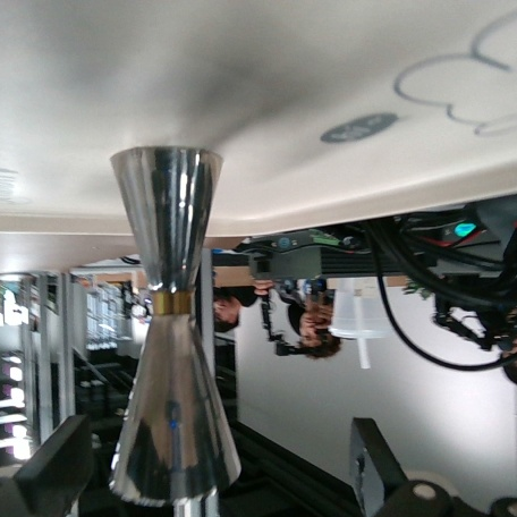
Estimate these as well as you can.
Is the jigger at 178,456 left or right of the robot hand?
left
